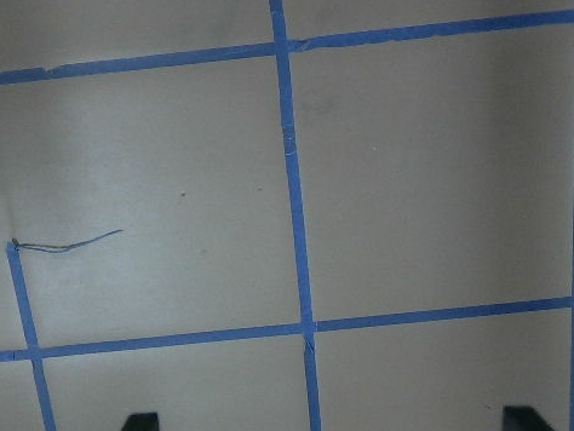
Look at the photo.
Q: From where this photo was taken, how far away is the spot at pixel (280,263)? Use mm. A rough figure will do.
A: 489
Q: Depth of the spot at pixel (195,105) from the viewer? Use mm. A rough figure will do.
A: 460
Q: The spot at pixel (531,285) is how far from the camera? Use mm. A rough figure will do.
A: 495
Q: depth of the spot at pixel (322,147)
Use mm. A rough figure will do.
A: 468
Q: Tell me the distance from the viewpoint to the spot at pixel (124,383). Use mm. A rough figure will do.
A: 513
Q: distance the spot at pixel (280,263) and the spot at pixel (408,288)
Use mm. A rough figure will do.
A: 115
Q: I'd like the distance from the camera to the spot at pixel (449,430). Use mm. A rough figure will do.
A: 525
